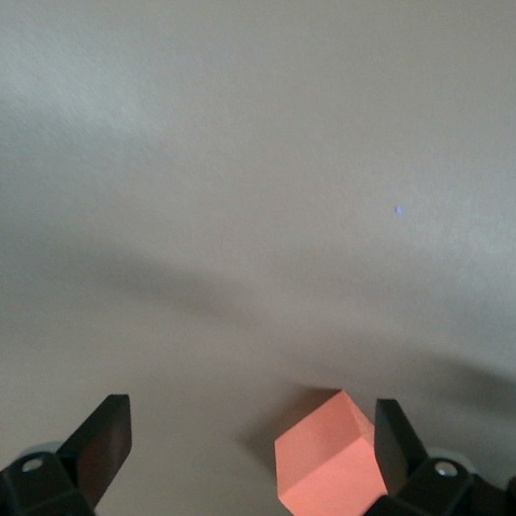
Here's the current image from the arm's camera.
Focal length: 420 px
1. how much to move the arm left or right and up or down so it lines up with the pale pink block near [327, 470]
Right: 3.7 centimetres; down: 6.2 centimetres
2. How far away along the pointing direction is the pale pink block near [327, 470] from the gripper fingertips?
About 6.7 centimetres
